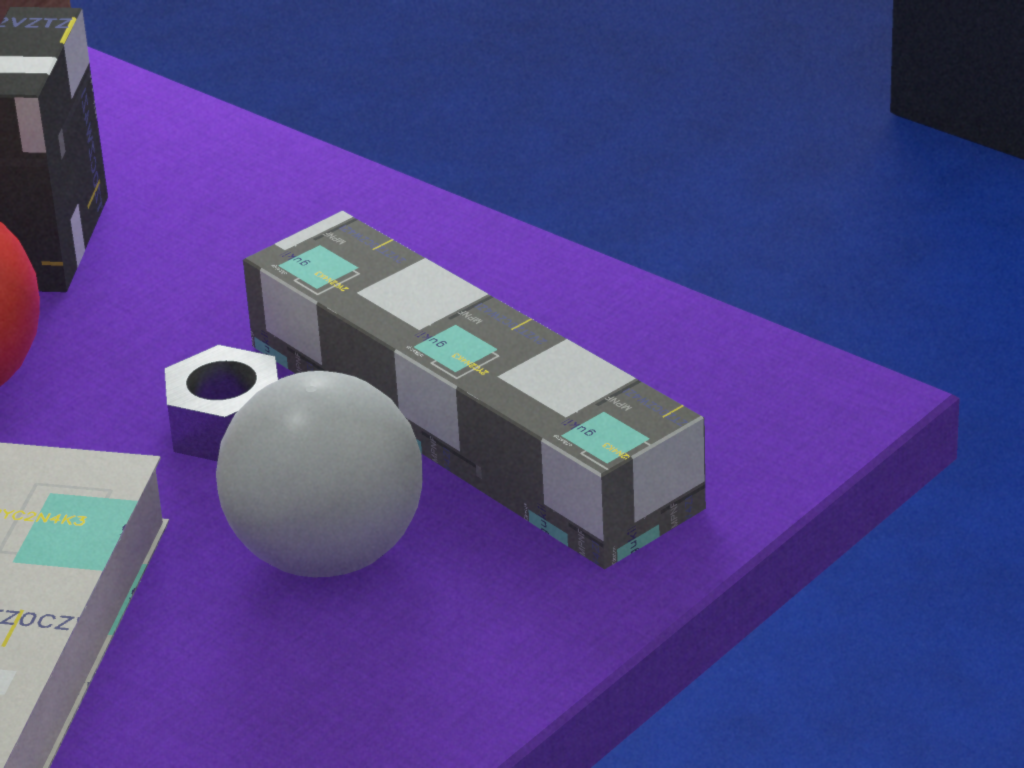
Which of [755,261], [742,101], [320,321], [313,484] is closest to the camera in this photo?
[313,484]

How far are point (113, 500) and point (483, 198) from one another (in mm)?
1611

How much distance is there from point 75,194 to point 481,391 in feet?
0.729

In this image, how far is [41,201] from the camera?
114.1 centimetres

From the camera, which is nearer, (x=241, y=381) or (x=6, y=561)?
(x=6, y=561)

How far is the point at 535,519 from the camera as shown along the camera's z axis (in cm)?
102.8

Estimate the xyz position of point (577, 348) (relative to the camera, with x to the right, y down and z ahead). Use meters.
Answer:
(0.022, -0.012, 1.048)

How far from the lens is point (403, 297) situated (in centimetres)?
107.9

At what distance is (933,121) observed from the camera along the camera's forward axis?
104.58 inches

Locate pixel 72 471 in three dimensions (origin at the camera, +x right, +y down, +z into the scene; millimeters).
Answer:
(-145, 29, 1022)

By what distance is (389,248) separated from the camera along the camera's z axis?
1106 mm

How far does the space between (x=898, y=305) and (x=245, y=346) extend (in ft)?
4.504

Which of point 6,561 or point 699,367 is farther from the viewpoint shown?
point 699,367

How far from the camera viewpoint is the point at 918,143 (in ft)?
8.681

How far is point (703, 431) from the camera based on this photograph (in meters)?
1.015

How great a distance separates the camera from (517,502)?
1.032 m

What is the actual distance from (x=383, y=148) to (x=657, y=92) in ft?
0.829
